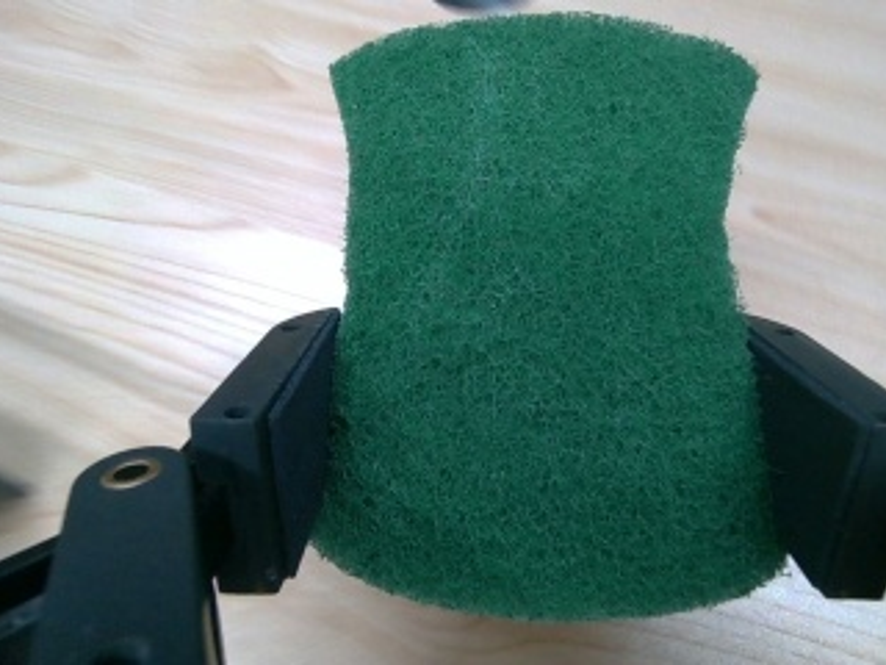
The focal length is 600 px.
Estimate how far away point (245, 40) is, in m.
0.240
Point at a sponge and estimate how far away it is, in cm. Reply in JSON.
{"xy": [549, 483], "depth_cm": 7.8}
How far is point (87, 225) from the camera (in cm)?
19.4
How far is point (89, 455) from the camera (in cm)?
15.8
